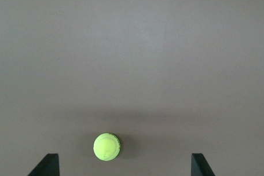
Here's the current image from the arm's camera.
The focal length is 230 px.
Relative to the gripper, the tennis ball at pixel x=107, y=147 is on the left.
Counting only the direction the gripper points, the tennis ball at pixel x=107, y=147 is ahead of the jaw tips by 0.371 m.
